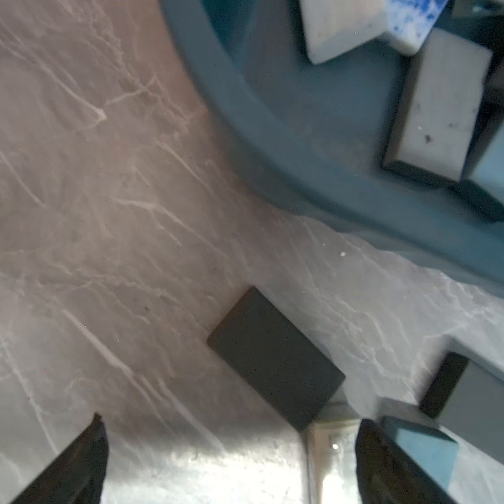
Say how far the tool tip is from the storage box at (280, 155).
The fingertips are 8.3 cm from the storage box at (280, 155).

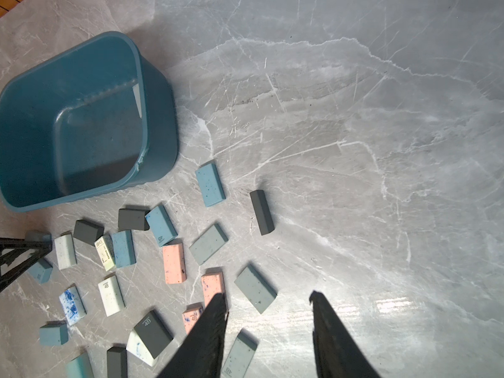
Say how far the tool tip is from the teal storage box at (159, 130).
The fingertips are 21.6 cm from the teal storage box at (159, 130).

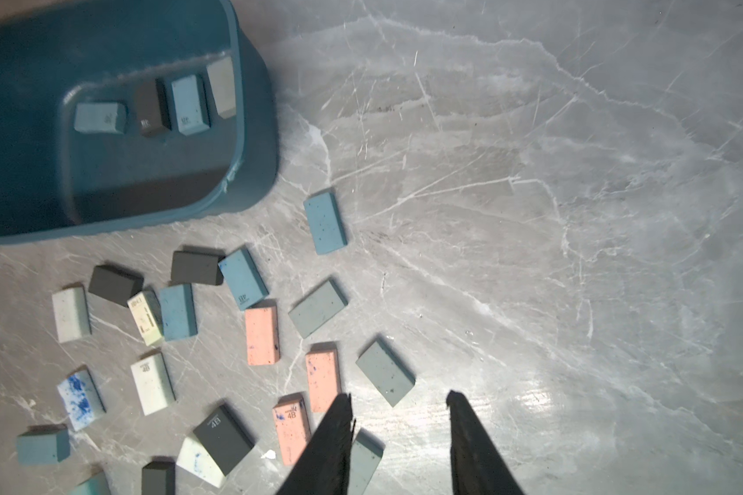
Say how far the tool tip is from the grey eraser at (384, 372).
The fingertips are 14.7 cm from the grey eraser at (384, 372).

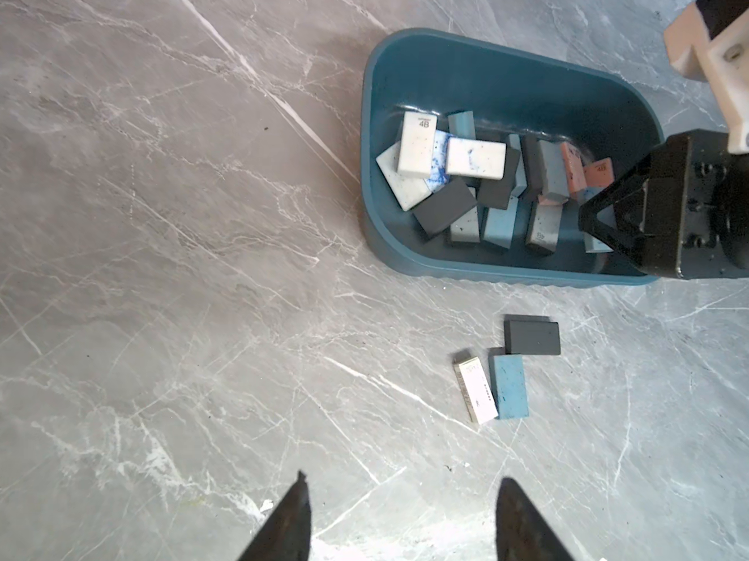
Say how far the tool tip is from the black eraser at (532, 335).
The fingertips are 22.8 cm from the black eraser at (532, 335).

